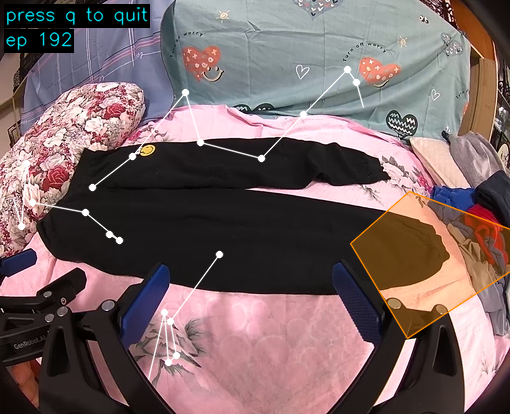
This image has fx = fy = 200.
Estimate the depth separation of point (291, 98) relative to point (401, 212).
240 mm

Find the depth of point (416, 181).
391 mm

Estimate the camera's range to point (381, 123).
562 mm

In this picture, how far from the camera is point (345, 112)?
551 mm

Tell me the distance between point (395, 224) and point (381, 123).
498 mm

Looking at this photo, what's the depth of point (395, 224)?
273 mm

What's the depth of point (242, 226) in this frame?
268 mm

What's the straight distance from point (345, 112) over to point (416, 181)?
325 mm

